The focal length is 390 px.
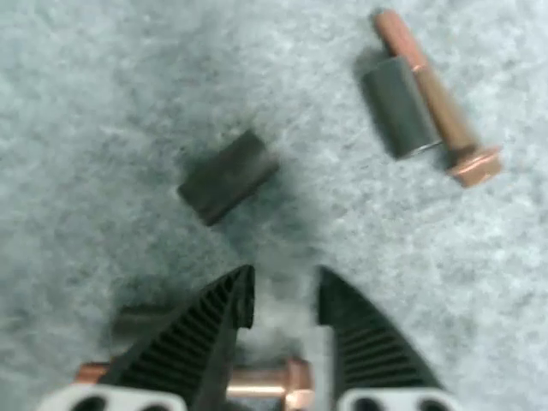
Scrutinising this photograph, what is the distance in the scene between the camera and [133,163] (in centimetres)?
14.1

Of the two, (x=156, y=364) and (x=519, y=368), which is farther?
(x=519, y=368)

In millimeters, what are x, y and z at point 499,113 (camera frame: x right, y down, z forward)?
(84, -36, 151)

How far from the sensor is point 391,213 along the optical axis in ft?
0.47

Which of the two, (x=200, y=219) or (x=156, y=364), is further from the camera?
(x=200, y=219)

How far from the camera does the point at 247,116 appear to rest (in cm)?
14.5

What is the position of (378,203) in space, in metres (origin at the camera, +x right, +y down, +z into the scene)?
(0.035, -0.001, 0.144)

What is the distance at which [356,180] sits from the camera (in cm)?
14.5

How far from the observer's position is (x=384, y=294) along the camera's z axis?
0.14 m

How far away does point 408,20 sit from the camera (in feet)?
0.50

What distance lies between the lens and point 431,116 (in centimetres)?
14.0

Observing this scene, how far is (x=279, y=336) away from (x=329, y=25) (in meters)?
0.12

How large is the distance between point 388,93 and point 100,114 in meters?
0.10

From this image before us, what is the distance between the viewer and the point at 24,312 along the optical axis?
13.4 centimetres

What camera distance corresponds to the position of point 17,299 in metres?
0.13

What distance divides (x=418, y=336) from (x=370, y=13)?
0.407 ft

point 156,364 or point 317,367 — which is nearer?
point 156,364

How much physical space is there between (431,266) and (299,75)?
0.285 feet

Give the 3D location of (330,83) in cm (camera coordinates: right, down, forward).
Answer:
(1.8, -4.7, 14.8)

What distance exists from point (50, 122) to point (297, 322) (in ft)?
0.38

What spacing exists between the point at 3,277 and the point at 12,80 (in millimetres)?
71
